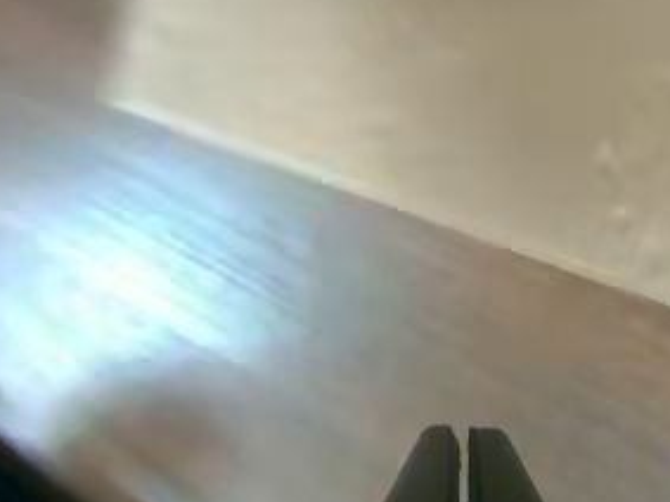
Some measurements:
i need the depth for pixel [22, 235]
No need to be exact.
About 0.47 m.
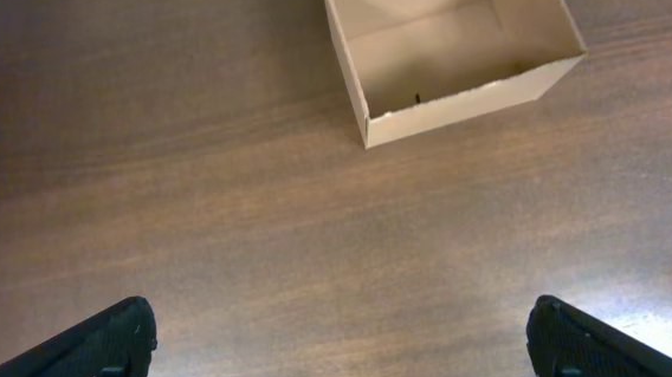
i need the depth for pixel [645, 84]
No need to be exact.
About 0.40 m.
